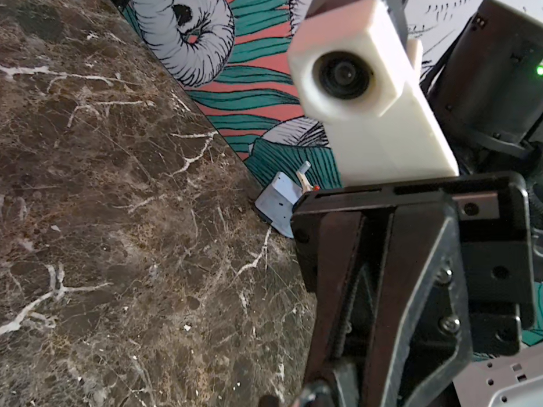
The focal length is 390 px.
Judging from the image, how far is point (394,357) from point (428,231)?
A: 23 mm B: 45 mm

B: 45 mm

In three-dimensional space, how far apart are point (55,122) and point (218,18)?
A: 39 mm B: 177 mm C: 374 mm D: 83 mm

C: 374 mm

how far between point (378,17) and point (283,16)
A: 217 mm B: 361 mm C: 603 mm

C: 603 mm

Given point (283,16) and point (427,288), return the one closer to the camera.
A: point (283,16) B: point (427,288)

B: point (427,288)

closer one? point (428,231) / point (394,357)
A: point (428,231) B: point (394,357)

B: point (394,357)

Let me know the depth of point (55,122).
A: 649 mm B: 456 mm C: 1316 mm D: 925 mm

B: 456 mm

